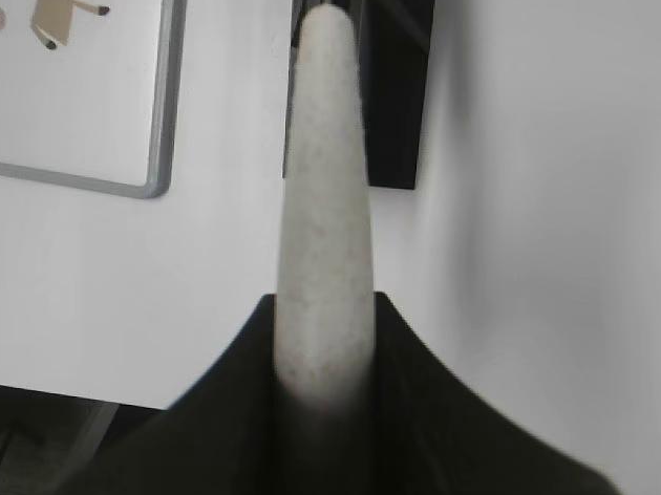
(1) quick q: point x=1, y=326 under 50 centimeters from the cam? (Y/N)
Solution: Y
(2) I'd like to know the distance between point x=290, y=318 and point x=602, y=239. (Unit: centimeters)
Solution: 26.8 centimeters
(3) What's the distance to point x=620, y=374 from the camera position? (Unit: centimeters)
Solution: 31.2 centimeters
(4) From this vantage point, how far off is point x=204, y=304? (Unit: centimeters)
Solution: 33.6 centimeters
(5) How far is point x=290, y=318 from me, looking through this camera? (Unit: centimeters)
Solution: 8.5 centimeters
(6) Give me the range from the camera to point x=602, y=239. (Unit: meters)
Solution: 0.297 meters
